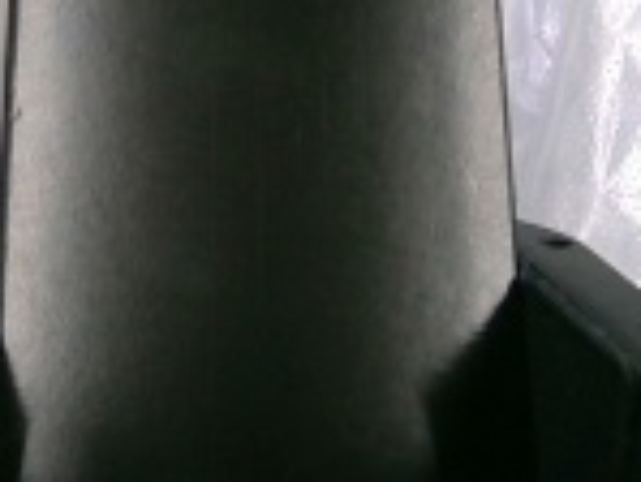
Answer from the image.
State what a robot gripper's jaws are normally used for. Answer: Grasping and holding objects
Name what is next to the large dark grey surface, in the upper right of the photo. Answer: Shiny, whitish, plastic-like material
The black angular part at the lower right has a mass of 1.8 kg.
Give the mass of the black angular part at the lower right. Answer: 1.8 kg
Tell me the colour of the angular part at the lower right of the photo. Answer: The angular part at the lower right is black.
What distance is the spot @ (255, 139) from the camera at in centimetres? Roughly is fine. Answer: Somewhere near 9cm.
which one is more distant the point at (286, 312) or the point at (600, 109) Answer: The point at (600, 109) is the farther one.
